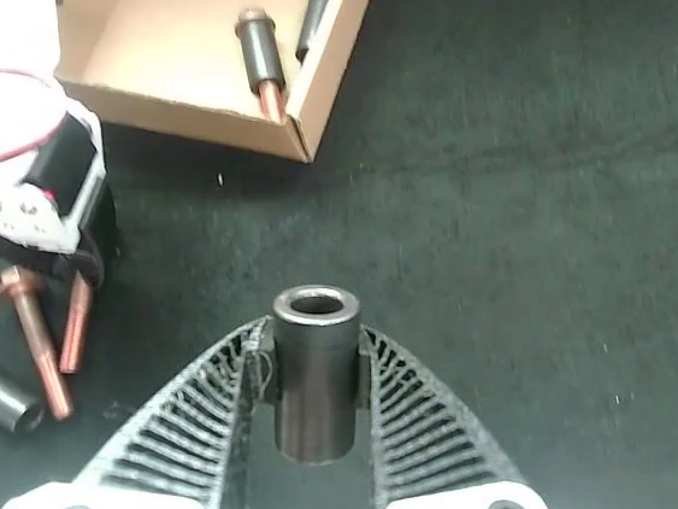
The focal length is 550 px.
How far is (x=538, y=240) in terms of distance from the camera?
242mm

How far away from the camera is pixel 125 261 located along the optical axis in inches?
10.68

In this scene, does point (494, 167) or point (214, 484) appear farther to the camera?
point (494, 167)

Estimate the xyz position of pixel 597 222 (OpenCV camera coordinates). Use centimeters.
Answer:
(11.2, -1.4, 24.1)

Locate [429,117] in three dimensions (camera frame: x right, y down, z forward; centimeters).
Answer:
(4.4, -6.7, 27.1)

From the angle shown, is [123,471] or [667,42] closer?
[123,471]

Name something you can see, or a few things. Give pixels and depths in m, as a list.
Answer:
- upright dark sleeve [314,370]: 0.121 m

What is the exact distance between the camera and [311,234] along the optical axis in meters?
0.260

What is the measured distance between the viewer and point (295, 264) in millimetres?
256

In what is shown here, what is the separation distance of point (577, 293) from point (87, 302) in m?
0.221

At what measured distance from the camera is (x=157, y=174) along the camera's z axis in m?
0.285

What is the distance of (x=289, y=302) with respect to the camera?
12.8 centimetres

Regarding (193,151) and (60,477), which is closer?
(60,477)

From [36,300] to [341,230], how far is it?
153mm

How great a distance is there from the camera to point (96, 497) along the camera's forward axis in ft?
0.249

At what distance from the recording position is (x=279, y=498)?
0.224m

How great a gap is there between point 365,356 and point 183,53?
24.1 centimetres

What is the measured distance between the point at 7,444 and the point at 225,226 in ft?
0.467
